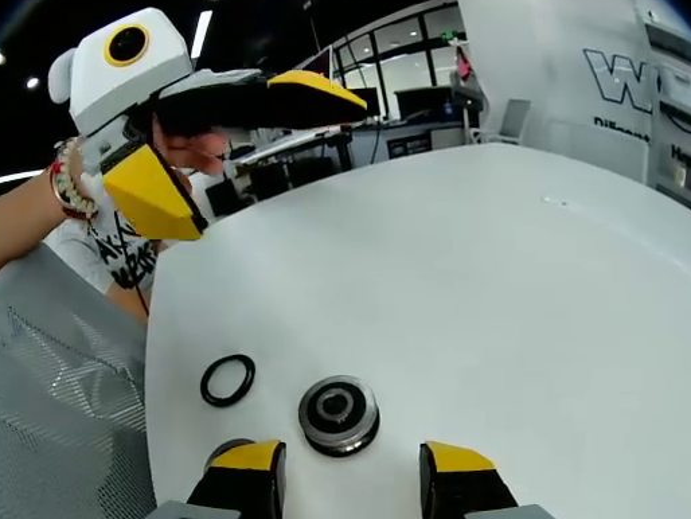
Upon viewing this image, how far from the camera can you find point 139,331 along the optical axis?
271 millimetres

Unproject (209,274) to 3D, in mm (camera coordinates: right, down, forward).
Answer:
(-180, 15, 345)

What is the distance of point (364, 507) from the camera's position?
9.4 cm

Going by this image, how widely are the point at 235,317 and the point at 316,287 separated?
0.08 meters

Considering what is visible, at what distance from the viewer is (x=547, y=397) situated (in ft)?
0.39

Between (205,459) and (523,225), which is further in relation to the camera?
(523,225)

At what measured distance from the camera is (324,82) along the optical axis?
13.0 cm

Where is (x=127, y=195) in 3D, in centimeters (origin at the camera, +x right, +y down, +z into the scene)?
(-8.0, -2.8, 8.1)

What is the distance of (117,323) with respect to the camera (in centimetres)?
24.6

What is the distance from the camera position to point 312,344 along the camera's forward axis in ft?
0.65

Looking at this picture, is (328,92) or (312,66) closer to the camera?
(328,92)

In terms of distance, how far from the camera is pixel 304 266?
30.4 cm

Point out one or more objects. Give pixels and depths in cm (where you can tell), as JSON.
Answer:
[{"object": "ring", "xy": [230, 379]}, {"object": "nearer-centre wheel", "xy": [338, 413], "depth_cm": 12.6}]

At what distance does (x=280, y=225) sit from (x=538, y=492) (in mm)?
447

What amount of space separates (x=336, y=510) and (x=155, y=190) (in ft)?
0.51

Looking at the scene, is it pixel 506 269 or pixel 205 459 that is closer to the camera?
pixel 205 459

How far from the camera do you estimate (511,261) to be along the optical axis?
0.797 ft

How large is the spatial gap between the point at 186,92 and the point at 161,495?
0.24 meters
